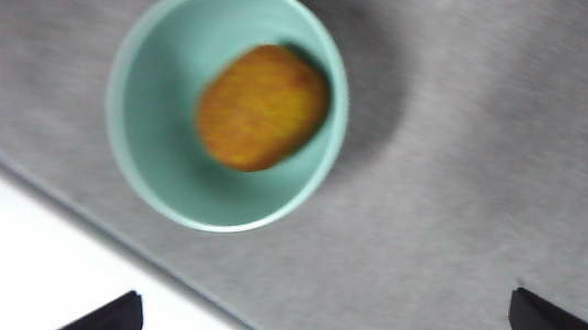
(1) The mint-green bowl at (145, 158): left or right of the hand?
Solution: left
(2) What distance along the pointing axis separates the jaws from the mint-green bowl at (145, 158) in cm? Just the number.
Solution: 14.3
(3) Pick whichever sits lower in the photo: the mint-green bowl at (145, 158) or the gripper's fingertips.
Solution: the gripper's fingertips
